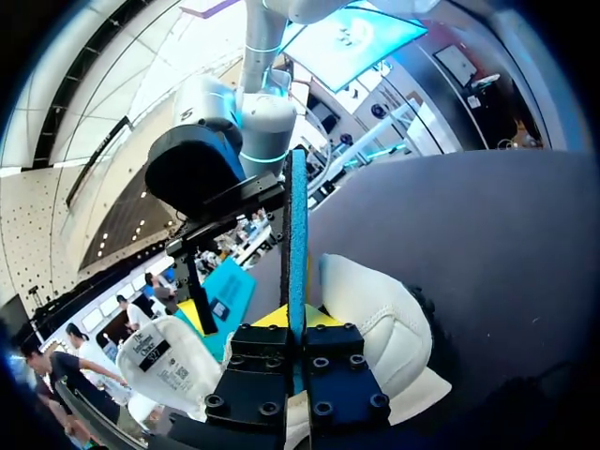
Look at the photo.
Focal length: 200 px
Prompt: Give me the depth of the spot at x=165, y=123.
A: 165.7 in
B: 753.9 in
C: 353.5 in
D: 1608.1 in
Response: A

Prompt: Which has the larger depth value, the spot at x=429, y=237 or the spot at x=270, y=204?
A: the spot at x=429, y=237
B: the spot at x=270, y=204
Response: A

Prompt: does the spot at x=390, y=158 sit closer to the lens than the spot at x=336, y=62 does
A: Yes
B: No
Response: B

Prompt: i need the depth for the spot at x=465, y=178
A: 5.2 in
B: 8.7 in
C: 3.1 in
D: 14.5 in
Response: B

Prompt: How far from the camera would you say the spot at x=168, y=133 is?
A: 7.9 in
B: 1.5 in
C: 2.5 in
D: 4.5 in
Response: D

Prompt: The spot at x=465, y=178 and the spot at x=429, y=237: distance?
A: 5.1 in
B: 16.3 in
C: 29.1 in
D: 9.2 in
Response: A

